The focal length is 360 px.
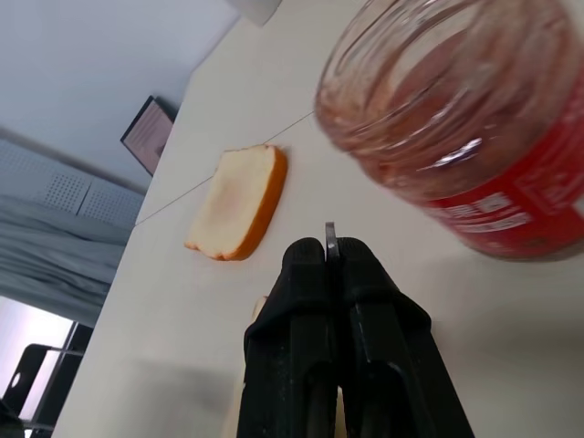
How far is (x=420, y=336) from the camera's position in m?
0.066

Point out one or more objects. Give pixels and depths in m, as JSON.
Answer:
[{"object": "jar", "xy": [455, 137], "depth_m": 0.080}]

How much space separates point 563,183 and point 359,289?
6.1cm

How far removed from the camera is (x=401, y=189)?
0.098 metres

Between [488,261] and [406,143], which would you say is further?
[488,261]

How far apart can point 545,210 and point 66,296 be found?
62.36 inches

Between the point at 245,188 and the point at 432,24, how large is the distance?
8.97 inches

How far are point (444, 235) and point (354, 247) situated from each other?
81mm

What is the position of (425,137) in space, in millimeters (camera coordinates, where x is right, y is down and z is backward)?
(32, -19, -82)

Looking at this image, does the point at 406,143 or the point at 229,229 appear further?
the point at 229,229

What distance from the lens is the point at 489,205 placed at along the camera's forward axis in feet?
0.304

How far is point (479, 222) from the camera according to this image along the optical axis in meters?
0.101

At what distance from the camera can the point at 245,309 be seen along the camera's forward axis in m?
0.254

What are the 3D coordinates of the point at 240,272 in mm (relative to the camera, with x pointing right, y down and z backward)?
(-37, 42, -283)

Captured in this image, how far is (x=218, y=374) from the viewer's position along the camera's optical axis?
0.810 ft

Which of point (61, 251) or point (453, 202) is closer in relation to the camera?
point (453, 202)

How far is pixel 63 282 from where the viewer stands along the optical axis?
4.436 feet

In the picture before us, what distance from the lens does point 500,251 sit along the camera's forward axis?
11.6cm
